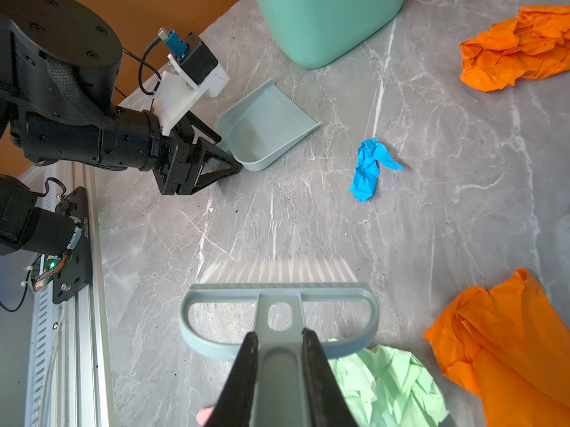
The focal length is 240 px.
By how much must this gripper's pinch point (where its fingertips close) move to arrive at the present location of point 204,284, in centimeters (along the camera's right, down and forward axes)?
(-3.8, -1.4, 2.5)

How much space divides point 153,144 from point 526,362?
13.69 inches

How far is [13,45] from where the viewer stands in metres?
0.145

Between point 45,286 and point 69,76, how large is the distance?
406 mm

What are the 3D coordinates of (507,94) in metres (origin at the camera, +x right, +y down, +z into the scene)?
(0.226, -0.114, 0.246)

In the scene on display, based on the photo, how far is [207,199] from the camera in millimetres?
338

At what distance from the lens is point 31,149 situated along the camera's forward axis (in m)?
0.195

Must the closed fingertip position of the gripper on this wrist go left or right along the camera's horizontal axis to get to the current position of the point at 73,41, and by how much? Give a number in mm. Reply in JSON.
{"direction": "left", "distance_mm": 142}

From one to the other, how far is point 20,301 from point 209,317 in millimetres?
388

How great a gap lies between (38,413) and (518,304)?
0.539 m

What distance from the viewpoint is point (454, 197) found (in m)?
0.231

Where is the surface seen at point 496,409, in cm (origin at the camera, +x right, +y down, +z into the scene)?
(13.9, 12.1, 16.5)

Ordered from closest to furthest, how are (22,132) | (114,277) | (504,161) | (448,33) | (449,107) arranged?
(22,132) → (504,161) → (449,107) → (448,33) → (114,277)

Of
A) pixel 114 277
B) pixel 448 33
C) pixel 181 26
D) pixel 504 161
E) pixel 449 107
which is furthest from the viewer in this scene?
pixel 181 26

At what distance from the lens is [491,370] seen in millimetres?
172

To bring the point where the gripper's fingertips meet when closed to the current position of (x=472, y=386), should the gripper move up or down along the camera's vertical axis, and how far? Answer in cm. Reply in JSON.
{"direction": "down", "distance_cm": 6.6}

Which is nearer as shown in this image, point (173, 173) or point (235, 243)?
point (173, 173)

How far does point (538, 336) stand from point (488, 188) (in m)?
0.114

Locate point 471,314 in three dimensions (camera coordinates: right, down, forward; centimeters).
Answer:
(13.3, 6.7, 17.7)

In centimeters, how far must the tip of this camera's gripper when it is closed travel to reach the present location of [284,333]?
0.9

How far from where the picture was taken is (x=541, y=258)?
195 mm

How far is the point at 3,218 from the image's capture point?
30.9cm

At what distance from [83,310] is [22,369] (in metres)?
0.120

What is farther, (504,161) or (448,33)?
(448,33)

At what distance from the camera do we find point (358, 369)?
0.600 feet

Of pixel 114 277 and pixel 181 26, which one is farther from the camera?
pixel 181 26

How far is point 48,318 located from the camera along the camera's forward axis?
0.367m
